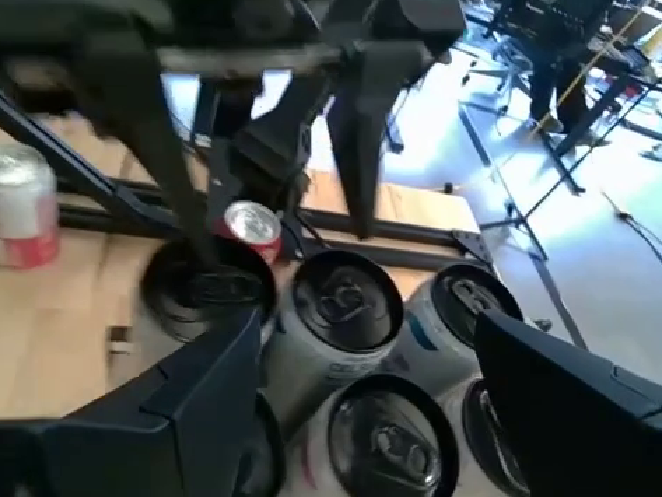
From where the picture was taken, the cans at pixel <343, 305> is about 0.20 m away.
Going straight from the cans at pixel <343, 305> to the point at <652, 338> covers 2.65 m.
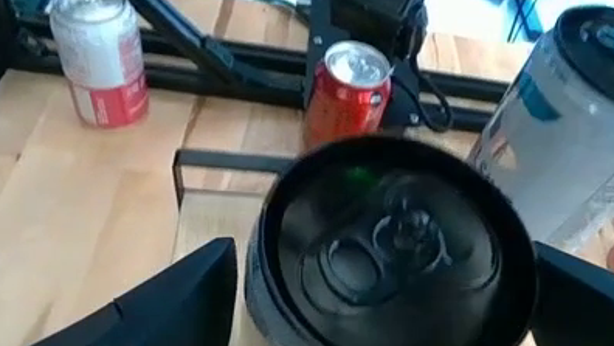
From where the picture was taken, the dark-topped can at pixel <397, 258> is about 0.09 m away.
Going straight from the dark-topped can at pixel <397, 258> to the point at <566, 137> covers 0.09 m.
